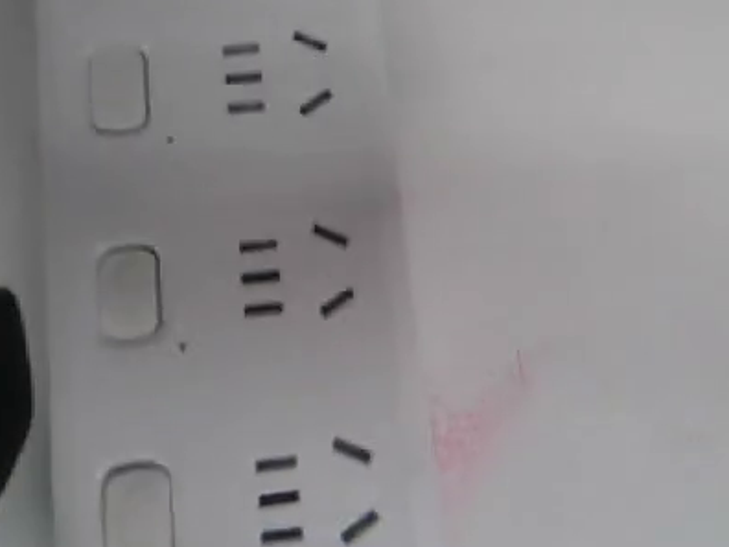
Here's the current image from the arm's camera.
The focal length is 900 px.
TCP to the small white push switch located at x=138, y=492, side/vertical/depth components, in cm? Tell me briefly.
4.8 cm to the left, 4.7 cm down and 3.9 cm forward, relative to the hand.

